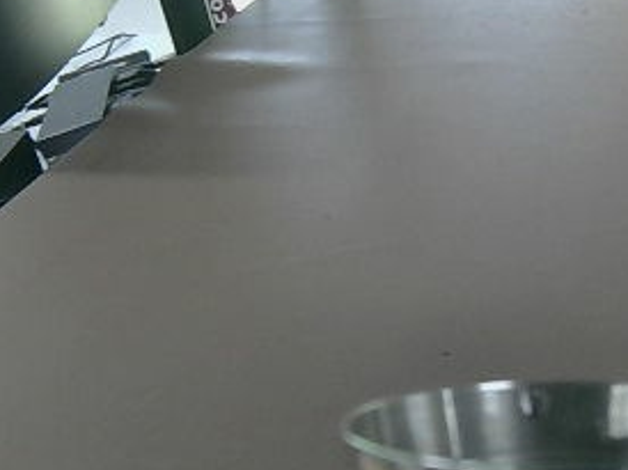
which of point [526, 455] and point [379, 287] does the camera see from farther away
=> Point [379, 287].
